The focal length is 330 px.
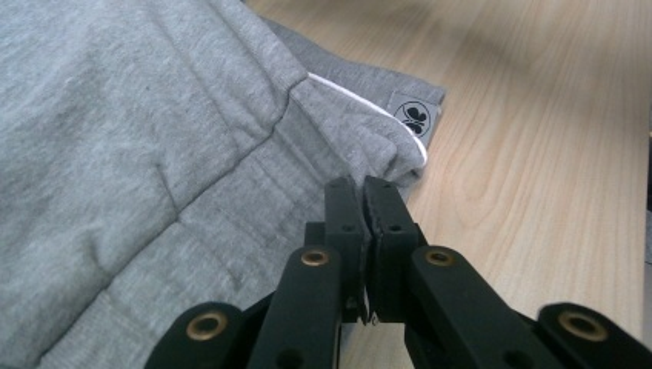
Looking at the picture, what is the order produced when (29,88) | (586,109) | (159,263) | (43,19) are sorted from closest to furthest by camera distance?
(159,263)
(29,88)
(43,19)
(586,109)

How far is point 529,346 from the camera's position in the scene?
0.164 ft

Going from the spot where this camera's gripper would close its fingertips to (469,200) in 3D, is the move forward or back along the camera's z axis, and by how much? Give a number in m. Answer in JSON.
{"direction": "forward", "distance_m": 0.031}

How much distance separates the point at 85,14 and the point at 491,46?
215mm

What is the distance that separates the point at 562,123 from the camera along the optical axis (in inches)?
6.89

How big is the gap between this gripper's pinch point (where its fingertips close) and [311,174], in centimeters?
2.0

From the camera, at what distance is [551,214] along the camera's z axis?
147 mm

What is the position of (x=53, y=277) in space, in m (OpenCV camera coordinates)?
(-0.071, 0.024, 0.086)

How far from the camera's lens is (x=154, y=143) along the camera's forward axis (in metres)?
0.117

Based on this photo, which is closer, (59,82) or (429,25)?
(59,82)

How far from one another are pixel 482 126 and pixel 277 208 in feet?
0.377

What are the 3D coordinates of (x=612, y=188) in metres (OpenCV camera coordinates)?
(0.137, 0.002, 0.158)

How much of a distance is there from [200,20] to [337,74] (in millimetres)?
71

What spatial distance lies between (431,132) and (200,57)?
11.1cm

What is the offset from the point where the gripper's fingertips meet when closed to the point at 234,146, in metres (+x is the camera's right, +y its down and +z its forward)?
(-0.044, -0.022, 0.011)

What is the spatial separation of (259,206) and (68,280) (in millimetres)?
55

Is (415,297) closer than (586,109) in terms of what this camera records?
Yes

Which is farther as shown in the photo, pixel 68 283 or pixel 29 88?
pixel 29 88

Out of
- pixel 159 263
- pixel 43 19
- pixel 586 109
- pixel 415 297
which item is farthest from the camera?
pixel 586 109

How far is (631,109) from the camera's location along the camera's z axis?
0.187 metres

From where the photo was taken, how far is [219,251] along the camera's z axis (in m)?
0.098

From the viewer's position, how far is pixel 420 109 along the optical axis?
0.165 meters

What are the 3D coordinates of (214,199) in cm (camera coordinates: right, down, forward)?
(-3.7, 0.5, 11.0)

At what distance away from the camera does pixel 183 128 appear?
124 mm

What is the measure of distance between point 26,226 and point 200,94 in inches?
2.85

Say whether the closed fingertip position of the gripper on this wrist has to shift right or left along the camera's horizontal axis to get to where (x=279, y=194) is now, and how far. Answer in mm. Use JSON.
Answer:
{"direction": "left", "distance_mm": 26}

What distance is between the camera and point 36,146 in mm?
106
